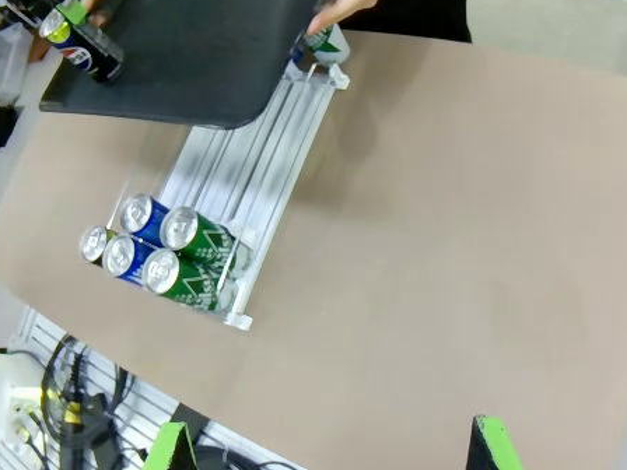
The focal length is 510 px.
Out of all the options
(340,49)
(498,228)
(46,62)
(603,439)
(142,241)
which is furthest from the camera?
(46,62)

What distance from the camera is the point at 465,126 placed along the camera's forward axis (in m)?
0.619

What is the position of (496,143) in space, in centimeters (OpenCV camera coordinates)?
(22.4, -11.6, 59.7)

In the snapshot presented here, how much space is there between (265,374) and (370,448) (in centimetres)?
16.1

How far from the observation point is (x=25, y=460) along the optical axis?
0.887 meters

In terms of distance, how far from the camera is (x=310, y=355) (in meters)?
0.600

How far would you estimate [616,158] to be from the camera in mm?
532

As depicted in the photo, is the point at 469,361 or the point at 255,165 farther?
the point at 255,165

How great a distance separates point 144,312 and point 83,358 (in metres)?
0.328

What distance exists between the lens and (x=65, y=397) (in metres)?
0.889

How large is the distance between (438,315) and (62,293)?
0.630 meters

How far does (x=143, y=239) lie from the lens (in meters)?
0.599

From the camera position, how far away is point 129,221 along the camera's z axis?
58.7 cm

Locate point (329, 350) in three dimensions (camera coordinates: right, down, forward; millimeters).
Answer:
(18, 137, 593)

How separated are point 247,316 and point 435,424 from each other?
0.272m

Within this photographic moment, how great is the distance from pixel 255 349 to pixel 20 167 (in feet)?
2.436

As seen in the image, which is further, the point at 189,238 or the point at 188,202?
the point at 188,202

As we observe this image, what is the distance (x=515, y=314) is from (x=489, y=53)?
1.167 ft

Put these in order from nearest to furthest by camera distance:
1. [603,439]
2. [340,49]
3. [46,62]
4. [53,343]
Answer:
[603,439] → [340,49] → [53,343] → [46,62]

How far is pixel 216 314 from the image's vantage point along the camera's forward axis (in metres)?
0.630

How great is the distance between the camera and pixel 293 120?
2.349 ft

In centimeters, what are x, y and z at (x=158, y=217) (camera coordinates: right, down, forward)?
(-18.6, -2.2, 59.4)

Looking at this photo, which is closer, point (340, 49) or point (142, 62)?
point (142, 62)
